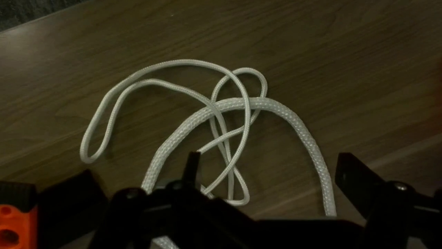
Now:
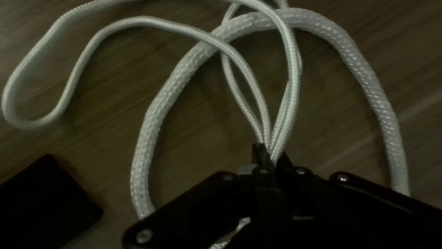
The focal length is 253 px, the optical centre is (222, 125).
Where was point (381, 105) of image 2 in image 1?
[320, 169]
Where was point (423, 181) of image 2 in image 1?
hidden
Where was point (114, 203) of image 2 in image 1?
hidden
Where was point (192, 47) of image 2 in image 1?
[193, 114]
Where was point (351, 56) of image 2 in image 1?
[301, 133]
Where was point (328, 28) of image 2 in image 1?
[286, 114]
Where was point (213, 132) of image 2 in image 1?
[200, 170]
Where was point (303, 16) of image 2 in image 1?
[269, 104]
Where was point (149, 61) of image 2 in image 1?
[164, 118]
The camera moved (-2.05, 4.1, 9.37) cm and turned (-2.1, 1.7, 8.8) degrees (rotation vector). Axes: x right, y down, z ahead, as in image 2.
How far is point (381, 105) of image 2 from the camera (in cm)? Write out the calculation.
Same point in image 1: (320, 169)
Lens distortion: small
With the camera's turn undone = (320, 169) rotated by (2.1, -1.7, -8.8) degrees = (316, 144)
Parallax in x = 316 - 381 = -65 px
Pixels from centre = 316 - 222 = 94 px
Depth = (focal length * move right - pixels from centre * move ahead) / parallax = (253 * (-2.05) - 94 * 9.37) / (-65) = (-518.65 - 880.78) / (-65) = -1399.43 / (-65) = 21.5 cm
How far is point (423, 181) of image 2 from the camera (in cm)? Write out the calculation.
Same point in image 1: hidden, so can't triangulate
Estimated depth ~ 26.0 cm
